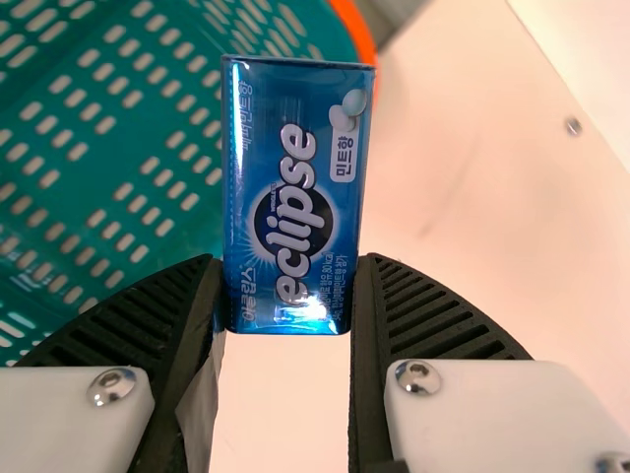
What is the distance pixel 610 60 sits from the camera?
30.5cm

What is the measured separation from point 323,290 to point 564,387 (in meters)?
0.06

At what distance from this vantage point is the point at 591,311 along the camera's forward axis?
15.05 inches

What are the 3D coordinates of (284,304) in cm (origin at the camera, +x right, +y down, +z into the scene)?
(-0.9, 2.2, 11.3)

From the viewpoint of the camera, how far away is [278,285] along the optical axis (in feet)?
0.36

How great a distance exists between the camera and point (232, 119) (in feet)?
0.32

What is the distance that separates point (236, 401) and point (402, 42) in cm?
30.9

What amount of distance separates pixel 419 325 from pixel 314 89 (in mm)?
62

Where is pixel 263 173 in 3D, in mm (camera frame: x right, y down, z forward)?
(-14, -15, 102)

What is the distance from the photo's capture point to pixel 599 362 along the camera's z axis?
1.284 feet

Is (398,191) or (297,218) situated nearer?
(297,218)

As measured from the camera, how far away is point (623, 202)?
1.252 ft

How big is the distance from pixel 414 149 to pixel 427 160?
0.049 ft

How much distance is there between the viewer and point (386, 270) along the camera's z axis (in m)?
0.11

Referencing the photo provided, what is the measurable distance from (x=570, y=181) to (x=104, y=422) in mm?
416

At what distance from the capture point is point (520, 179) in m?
0.34

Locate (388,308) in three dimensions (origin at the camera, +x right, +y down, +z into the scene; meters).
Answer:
(0.018, 0.020, 0.097)

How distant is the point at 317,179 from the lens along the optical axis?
0.337 ft

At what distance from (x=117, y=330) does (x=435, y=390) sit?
6.8 cm

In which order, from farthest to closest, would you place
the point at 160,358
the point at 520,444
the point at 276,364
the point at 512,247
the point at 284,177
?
the point at 512,247 > the point at 276,364 > the point at 284,177 > the point at 160,358 > the point at 520,444

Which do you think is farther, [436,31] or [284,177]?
[436,31]

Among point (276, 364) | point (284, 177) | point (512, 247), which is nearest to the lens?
point (284, 177)
